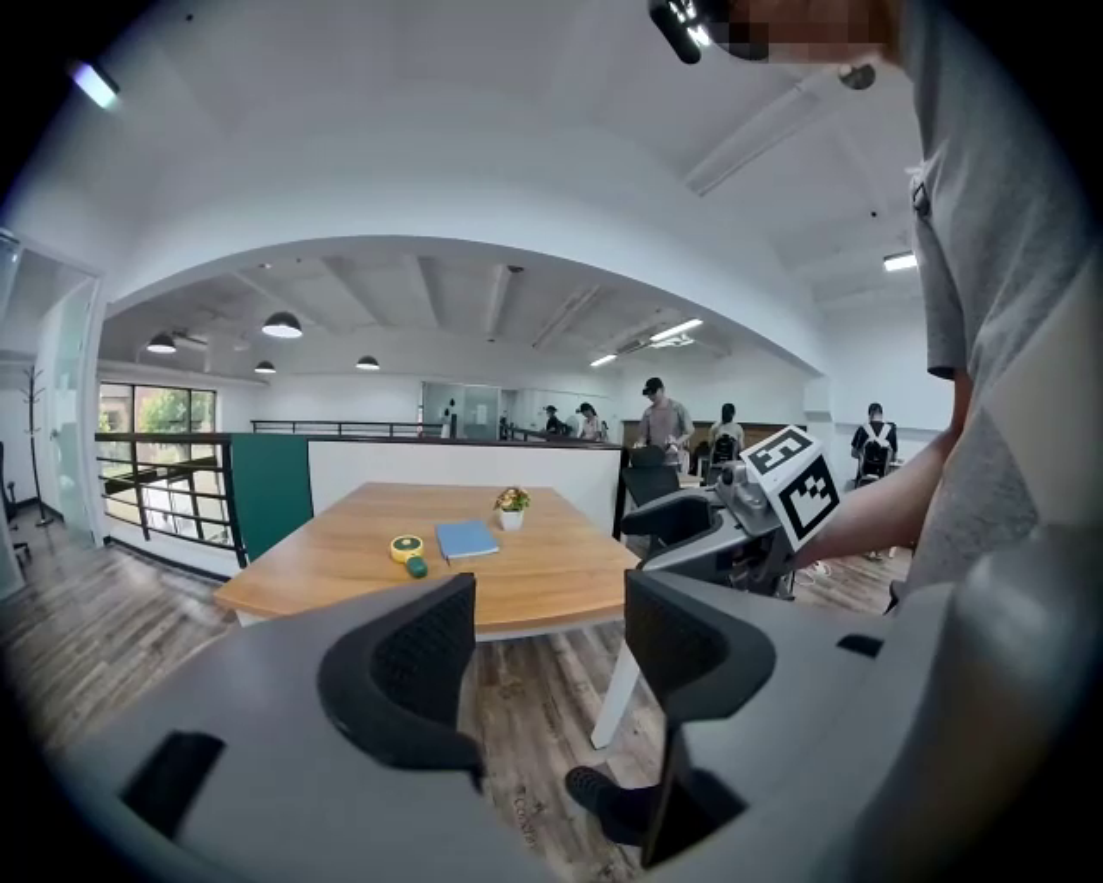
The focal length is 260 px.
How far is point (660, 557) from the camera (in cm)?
18.9
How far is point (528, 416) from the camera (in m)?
6.392
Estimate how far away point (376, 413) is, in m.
5.757
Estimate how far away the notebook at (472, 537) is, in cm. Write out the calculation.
True span ≈ 15.0 cm
Endpoints: (440, 544), (491, 534)
Span in the image = √((491 - 440)² + (544 - 534)²) = 52 px
Distance = focal length × true span / span in the image = 260 × 15.0 / 52 = 75.0 cm
